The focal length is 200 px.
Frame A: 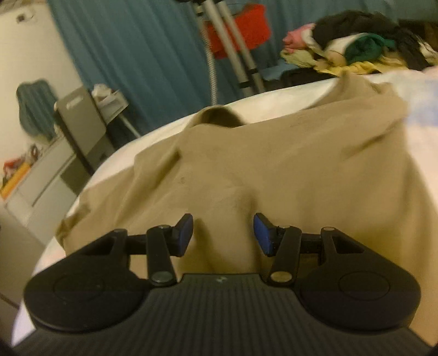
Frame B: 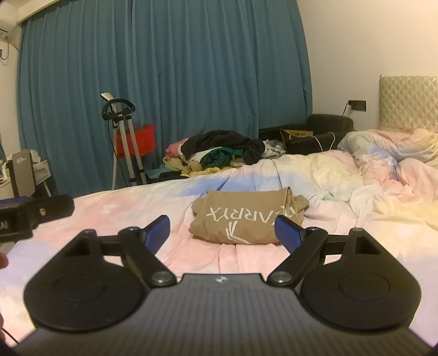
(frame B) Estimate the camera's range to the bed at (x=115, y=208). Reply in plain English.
Along the camera's viewing axis, the bed at (x=115, y=208) is 24.6 in out.
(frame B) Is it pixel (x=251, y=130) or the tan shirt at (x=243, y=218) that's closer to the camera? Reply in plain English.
The nearer to the camera, of pixel (x=251, y=130) and the tan shirt at (x=243, y=218), is the tan shirt at (x=243, y=218).
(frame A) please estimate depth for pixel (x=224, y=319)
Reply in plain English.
The distance from the camera to pixel (x=224, y=319) is 1.7 in.
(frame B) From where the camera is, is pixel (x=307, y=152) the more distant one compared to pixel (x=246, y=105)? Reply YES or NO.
NO
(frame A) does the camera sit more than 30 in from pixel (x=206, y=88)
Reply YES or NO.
YES
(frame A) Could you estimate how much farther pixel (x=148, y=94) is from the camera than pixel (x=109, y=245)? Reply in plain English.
Depth-wise, pixel (x=148, y=94) exceeds pixel (x=109, y=245) by 53.4 in.
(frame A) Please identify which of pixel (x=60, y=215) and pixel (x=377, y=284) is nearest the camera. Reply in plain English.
Between pixel (x=60, y=215) and pixel (x=377, y=284), the lens is nearest to pixel (x=377, y=284).
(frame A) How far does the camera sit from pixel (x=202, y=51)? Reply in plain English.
The photo places pixel (x=202, y=51) at a depth of 46.2 in.
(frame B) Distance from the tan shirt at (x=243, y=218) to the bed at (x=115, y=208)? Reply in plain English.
The estimated distance from the tan shirt at (x=243, y=218) to the bed at (x=115, y=208) is 17.9 in.
